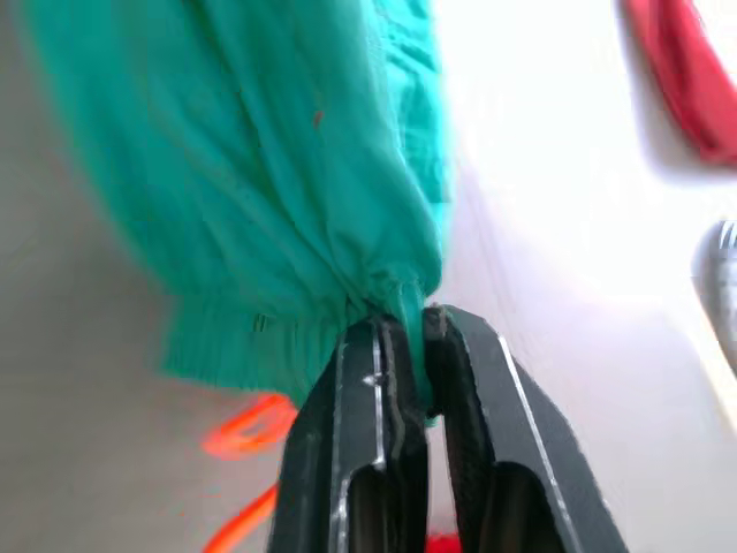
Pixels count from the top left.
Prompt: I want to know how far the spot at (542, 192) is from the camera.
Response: 300 millimetres

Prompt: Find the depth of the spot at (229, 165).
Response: 114 millimetres

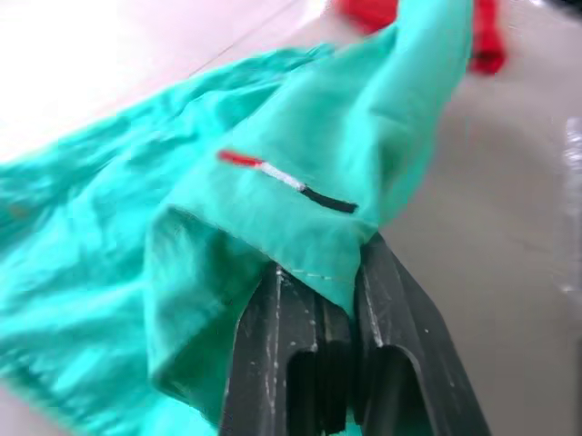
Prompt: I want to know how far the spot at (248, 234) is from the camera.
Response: 70 millimetres

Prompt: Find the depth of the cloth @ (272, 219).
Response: 71 millimetres

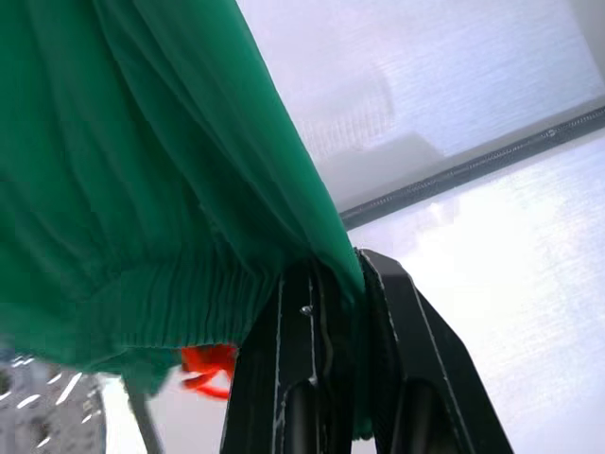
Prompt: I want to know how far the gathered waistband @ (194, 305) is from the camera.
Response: 104 millimetres

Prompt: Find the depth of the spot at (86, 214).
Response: 114 millimetres

